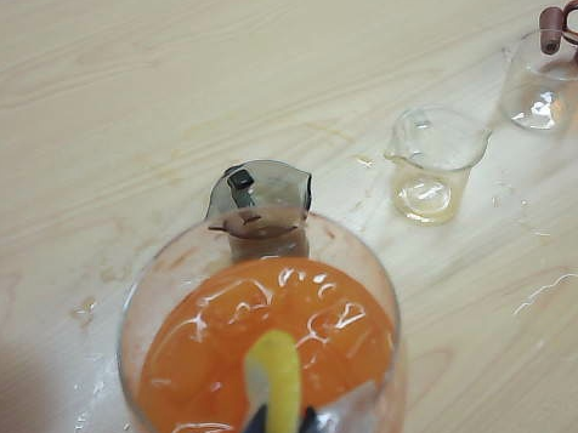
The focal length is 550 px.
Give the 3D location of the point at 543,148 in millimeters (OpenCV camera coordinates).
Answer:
(197, -53, 413)

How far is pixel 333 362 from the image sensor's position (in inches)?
6.12

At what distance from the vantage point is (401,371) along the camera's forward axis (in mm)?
317

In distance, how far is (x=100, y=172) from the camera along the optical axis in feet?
1.384

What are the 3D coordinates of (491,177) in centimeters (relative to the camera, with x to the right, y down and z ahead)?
(15.0, -2.9, 40.0)

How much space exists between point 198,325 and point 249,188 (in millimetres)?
191

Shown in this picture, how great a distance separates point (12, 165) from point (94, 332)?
16.3 cm

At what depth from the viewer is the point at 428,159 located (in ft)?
1.352

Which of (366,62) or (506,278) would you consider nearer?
(506,278)

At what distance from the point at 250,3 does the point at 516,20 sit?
0.256 m

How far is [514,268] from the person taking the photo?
353 mm

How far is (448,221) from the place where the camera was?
379mm

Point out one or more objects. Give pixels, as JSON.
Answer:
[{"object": "goblet", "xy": [139, 318]}]

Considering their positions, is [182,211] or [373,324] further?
[182,211]

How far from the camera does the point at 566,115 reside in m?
0.431

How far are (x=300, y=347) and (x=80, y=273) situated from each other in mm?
254

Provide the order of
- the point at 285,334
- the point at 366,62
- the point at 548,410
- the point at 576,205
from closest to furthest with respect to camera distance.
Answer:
the point at 285,334, the point at 548,410, the point at 576,205, the point at 366,62

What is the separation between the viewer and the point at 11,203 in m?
0.410
